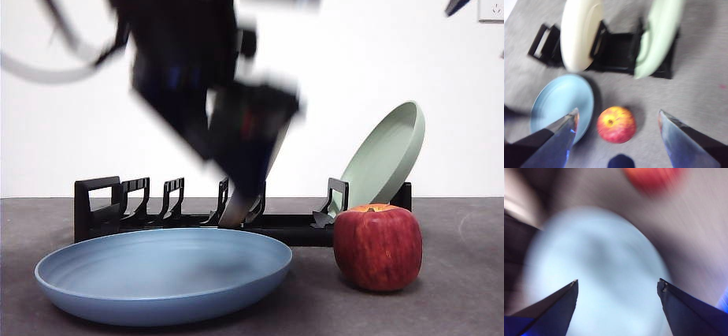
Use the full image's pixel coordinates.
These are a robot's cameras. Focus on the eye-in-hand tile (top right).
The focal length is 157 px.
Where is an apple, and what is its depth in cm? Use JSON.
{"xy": [616, 124], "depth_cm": 28.2}
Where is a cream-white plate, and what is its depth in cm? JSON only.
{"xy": [579, 33], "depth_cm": 28.5}
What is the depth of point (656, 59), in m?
0.230
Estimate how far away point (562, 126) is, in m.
0.099
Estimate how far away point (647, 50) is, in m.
0.370
